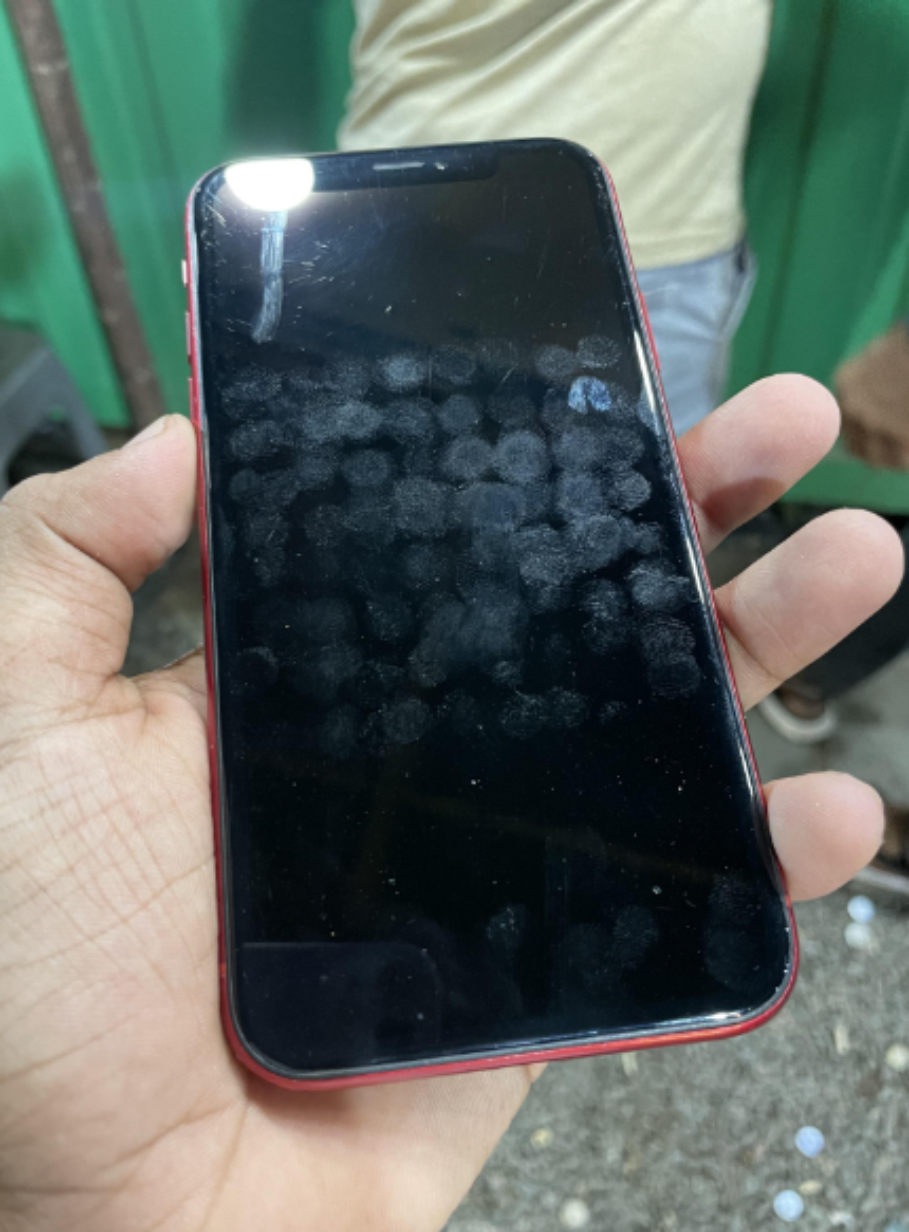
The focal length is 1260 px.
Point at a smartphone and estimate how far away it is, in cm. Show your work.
Location: (461, 628)
Edge pixels: (385, 153), (525, 1059)
Size in the image = √((525 − 385)² + (1059 − 153)²) = 917 px
Real size ≈ 14.6 cm
Depth = focal length × real size ÷ size in the image = 1260 × 14.6 ÷ 917 = 20.1 cm
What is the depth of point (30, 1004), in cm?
18.2
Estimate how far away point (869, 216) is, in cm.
29.8
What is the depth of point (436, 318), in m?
0.218
